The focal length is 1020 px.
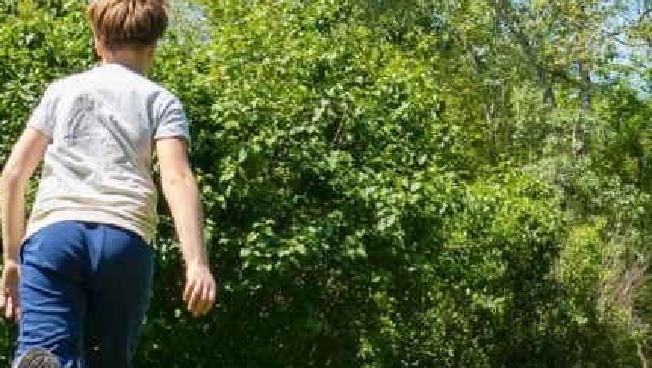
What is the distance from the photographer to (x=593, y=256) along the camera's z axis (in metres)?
26.2

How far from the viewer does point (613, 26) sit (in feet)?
101

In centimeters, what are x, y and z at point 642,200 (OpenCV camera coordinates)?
(896, 47, 3114)

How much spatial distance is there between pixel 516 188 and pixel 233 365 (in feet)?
34.8

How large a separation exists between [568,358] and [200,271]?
63.0 feet

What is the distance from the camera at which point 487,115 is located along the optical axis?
3579cm

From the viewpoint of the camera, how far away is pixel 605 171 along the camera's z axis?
117 ft

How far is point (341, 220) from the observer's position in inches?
548

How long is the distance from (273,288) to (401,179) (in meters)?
2.41

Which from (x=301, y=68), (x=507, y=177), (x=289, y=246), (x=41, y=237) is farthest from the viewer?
(x=507, y=177)

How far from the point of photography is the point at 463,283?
19.5m

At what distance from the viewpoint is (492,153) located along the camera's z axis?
36283mm

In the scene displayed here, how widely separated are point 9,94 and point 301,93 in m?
4.16

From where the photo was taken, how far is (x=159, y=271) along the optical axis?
1326 centimetres

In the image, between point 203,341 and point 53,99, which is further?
point 203,341

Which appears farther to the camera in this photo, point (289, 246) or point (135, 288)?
point (289, 246)

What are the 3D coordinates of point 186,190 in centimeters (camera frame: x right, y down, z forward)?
(-56, 2, 410)

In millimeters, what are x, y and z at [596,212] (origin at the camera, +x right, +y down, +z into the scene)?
(7756, 825, 31298)

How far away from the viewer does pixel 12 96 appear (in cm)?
1251

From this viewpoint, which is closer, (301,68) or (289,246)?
(289,246)

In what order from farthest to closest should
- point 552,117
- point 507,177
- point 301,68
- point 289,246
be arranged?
point 552,117 → point 507,177 → point 301,68 → point 289,246

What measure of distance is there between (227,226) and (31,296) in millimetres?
9687

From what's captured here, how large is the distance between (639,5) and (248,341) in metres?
21.0
